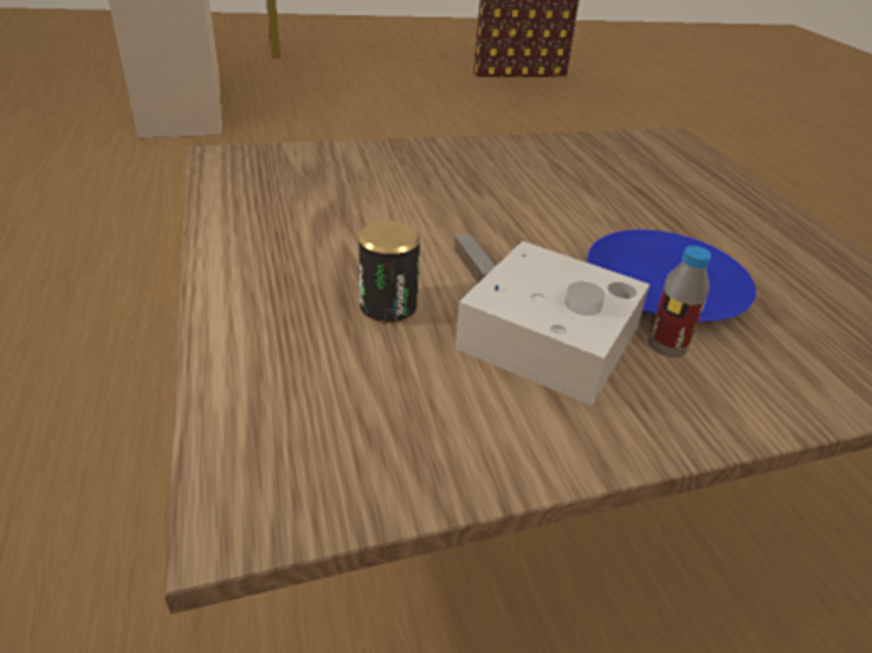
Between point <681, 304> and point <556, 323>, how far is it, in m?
Roughly 0.16m.
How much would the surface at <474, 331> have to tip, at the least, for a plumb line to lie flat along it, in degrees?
Roughly 0°.
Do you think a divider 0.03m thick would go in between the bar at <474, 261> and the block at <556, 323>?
No.
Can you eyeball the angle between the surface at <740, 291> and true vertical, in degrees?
Roughly 58°.
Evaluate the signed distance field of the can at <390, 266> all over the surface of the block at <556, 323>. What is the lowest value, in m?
Roughly 0.08m.
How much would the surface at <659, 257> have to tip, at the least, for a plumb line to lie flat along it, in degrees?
Roughly 88°.
